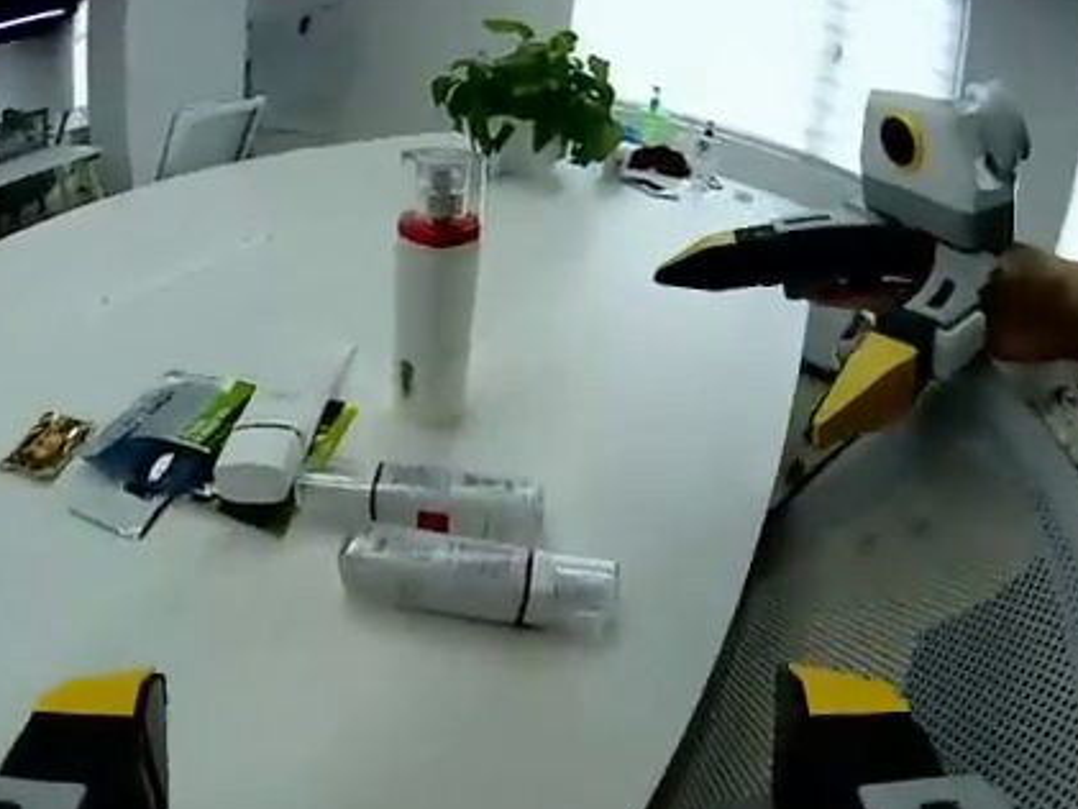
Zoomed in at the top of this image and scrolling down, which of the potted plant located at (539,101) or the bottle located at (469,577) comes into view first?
the potted plant

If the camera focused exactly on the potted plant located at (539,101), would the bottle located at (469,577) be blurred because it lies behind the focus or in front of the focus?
in front of the focus

